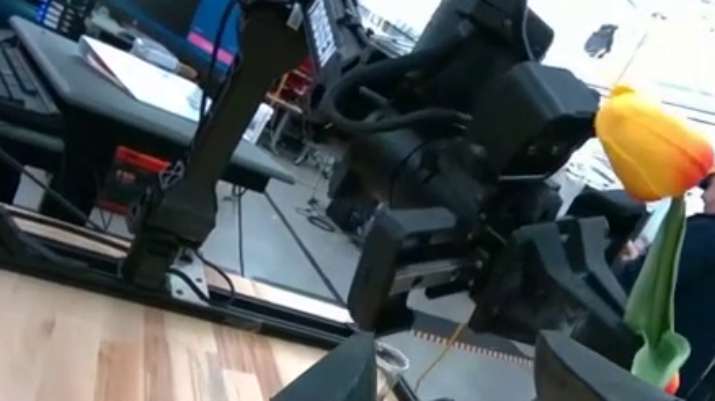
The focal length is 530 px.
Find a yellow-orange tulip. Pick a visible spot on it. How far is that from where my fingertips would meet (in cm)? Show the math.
Where the fingertips would meet: at (460, 355), depth ≈ 10.9 cm
Yellow-orange tulip: at (658, 152), depth ≈ 19.6 cm
Forward = object depth - fingertip depth = 19.6 - 10.9 = 8.7 cm
Right of the fingertips ≈ 8.3 cm
Down from the fingertips ≈ -6.1 cm
Straight-line distance = √(forward² + right² + down²) = √(8.7² + 8.3² + (-6.1)²) = 13.5 cm
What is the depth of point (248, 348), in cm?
70.2
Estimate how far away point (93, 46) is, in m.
1.130
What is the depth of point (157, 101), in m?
1.027
